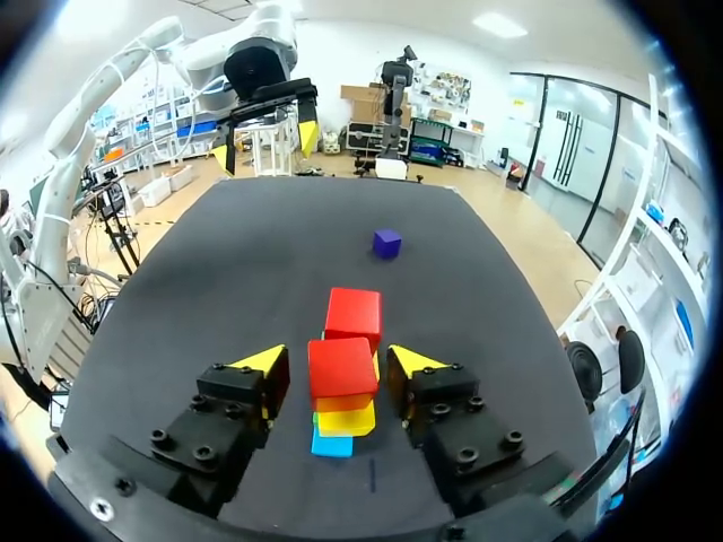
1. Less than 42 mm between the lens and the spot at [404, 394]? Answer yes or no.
no
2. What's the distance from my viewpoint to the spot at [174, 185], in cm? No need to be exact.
232 cm
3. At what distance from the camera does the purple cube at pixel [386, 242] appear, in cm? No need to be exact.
34 cm
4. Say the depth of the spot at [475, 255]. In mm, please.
375 mm
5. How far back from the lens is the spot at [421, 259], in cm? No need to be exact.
36 cm
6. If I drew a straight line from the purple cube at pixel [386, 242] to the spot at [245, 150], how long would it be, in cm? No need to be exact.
408 cm
